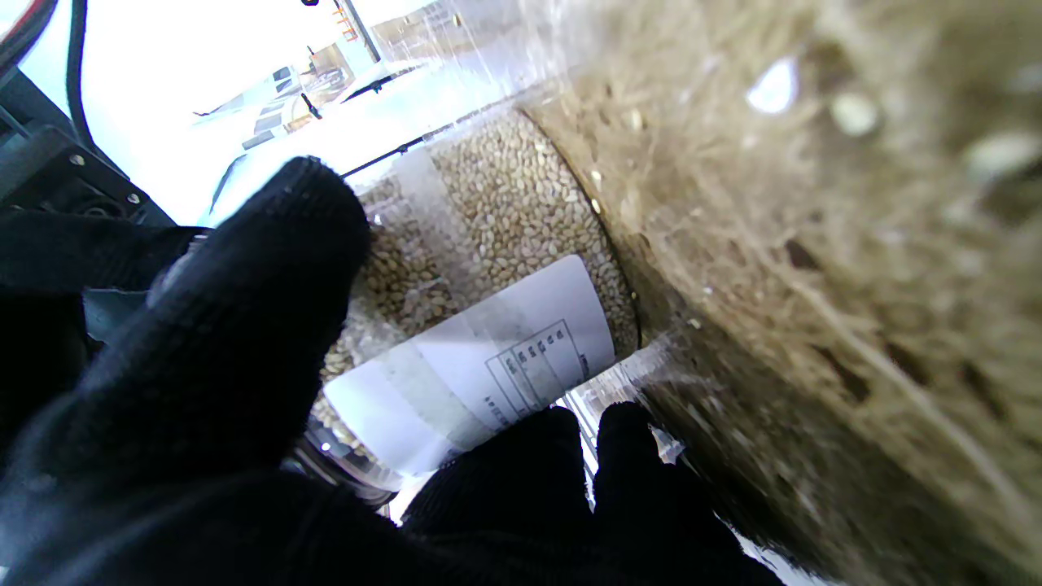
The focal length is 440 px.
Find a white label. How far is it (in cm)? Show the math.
Pixel: (480, 359)
Endpoints: (358, 436), (603, 308)
Span in the image = √((603 - 358)² + (436 - 308)²) = 276 px
Physical span ≈ 6.1 cm
Distance from the camera = focal length · physical span / span in the image = 440 · 6.1 / 276 = 9.7 cm
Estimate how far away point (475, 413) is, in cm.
10.0
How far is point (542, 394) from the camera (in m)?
0.104
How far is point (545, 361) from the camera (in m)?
0.100
